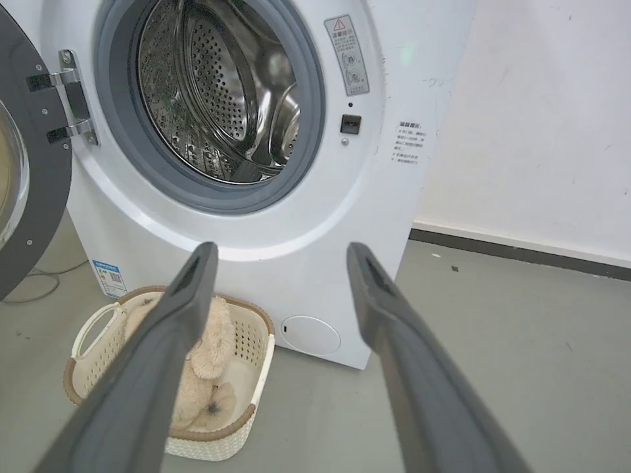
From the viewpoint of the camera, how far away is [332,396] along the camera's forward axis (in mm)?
602

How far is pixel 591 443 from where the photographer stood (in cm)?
58.3

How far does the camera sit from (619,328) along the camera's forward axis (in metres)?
0.81

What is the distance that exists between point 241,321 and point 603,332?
83.4cm

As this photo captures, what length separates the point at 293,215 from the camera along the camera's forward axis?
47.5 centimetres

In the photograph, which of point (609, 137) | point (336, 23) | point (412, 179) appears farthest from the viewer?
point (609, 137)

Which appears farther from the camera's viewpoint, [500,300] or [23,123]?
[500,300]

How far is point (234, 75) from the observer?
2.419 ft

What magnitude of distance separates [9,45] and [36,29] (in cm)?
6.7

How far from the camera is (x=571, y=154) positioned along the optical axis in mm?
806

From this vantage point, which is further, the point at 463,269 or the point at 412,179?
the point at 463,269

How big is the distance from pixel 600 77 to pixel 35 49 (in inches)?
40.29

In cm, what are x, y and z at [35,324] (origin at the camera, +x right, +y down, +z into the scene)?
(-62.5, 20.0, 63.9)

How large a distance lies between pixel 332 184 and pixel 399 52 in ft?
0.56

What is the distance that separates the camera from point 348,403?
23.48 inches

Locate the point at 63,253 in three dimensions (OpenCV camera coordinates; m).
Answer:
(-0.725, 0.051, 0.838)

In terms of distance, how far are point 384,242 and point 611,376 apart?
25.21 inches

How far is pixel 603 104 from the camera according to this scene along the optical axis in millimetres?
739

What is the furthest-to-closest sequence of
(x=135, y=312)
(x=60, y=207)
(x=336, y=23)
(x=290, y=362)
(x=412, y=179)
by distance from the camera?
(x=290, y=362) > (x=135, y=312) > (x=60, y=207) > (x=412, y=179) > (x=336, y=23)

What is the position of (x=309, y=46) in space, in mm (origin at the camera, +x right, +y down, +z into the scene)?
(-7, -207, 348)

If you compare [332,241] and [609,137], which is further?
[609,137]

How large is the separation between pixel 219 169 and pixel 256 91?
0.670 feet

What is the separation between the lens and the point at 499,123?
0.80m
